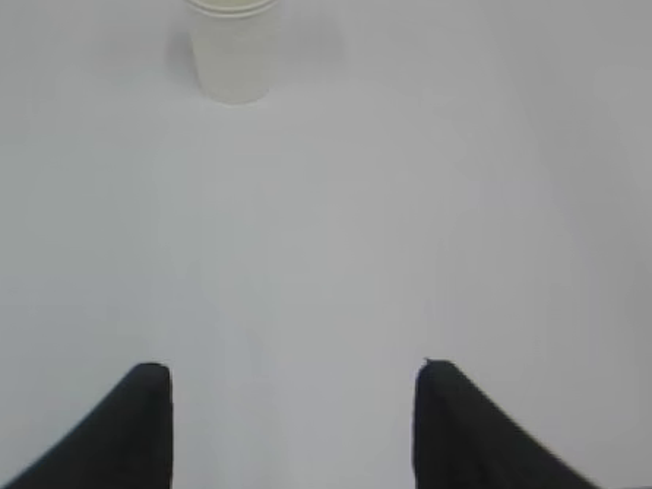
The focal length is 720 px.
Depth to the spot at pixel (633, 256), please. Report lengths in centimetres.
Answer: About 45.1 cm
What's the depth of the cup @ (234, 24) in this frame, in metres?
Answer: About 0.449 m
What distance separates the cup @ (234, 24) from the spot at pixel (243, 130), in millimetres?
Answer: About 78 mm
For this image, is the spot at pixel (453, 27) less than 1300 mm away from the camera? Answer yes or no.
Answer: Yes
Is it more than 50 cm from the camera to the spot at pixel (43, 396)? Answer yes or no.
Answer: No
